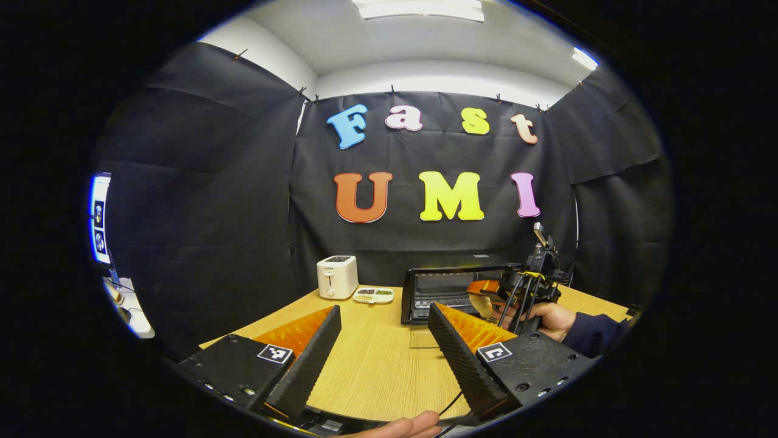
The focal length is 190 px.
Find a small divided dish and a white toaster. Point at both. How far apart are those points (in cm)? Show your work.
Small divided dish: pixel (374, 295), depth: about 64.4 cm
White toaster: pixel (337, 277), depth: about 61.1 cm
Difference across the image: about 14.7 cm
Depth difference = 64.4 - 61.1 = 3.3 cm
Straight-line distance = sqrt(difference across the image^2 + depth difference^2) = sqrt(14.7^2 + 3.3^2) = 15.1 cm
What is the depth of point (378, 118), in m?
0.985
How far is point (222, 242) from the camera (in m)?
0.544
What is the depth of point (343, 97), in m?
1.011
